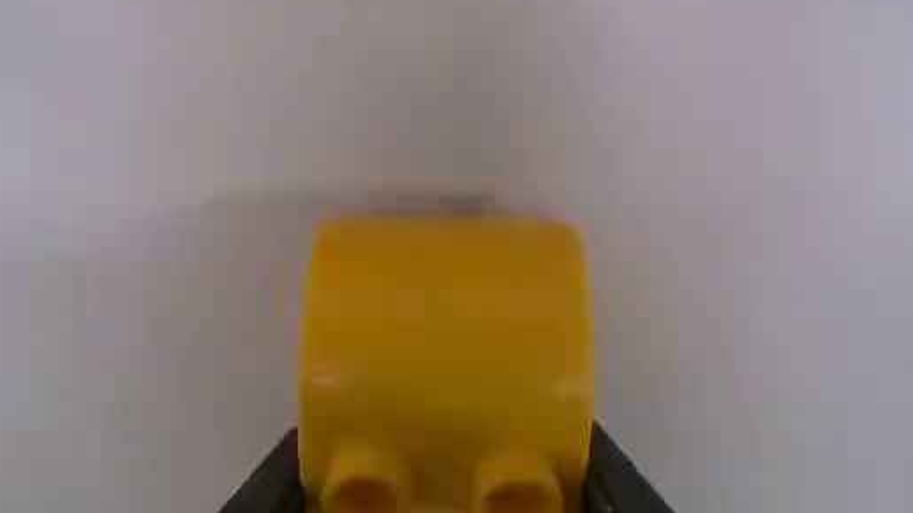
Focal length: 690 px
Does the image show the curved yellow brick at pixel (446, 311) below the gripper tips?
No.

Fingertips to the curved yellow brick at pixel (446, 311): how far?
About 3.0 centimeters straight-line.

